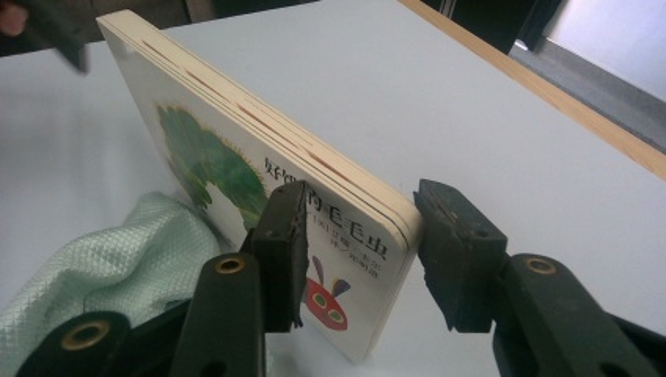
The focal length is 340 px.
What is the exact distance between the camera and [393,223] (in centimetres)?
8.5

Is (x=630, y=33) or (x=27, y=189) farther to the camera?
(x=630, y=33)

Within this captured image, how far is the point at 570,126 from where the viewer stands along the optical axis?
1.052ft

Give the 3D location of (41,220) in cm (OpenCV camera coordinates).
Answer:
(-20.4, 2.3, 23.8)

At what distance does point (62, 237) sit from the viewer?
229 mm

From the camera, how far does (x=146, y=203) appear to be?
0.765 ft

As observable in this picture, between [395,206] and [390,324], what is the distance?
13.4 centimetres

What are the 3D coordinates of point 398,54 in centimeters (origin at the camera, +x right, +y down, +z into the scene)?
(7.7, -15.7, 40.0)

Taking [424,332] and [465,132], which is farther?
[465,132]

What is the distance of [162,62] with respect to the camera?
135mm

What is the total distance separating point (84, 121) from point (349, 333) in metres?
0.304

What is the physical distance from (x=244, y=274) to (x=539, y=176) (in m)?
0.285

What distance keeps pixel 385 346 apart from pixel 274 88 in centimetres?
26.4

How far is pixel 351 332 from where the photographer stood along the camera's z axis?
6.35 inches

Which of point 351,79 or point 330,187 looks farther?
point 351,79

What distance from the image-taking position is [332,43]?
0.414 metres

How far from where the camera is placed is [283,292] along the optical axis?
0.234 ft

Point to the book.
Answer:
(236,172)
